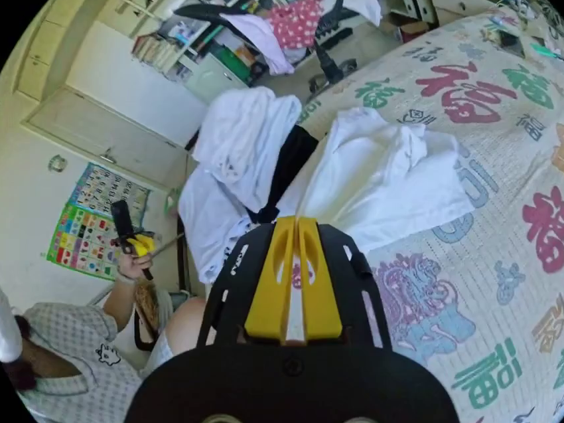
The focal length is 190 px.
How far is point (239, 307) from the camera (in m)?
0.067
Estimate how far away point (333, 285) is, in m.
0.075
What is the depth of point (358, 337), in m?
0.056
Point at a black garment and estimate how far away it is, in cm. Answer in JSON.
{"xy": [298, 145], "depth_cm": 27.9}
